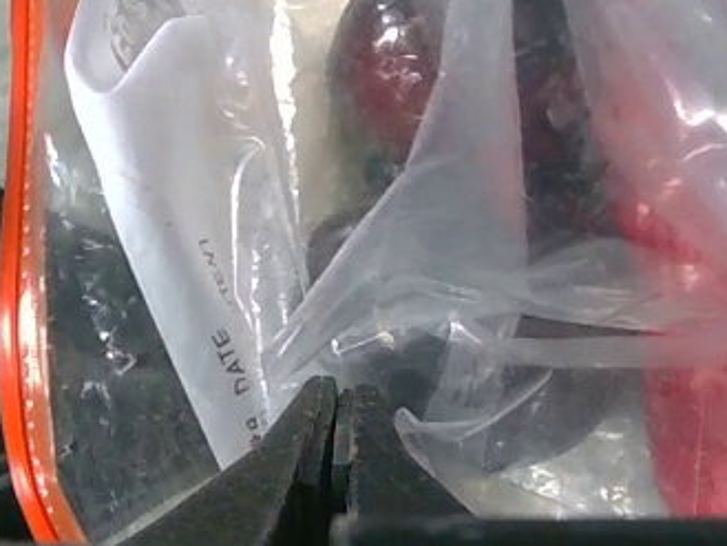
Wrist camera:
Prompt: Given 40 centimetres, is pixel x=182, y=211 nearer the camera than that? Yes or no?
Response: Yes

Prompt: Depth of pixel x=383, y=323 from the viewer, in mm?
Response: 180

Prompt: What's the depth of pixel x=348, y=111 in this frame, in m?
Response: 0.197

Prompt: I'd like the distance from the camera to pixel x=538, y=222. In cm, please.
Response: 18.6

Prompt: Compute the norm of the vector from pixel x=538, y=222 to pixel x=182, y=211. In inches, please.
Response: 3.0

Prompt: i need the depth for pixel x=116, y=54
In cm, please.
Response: 20.1

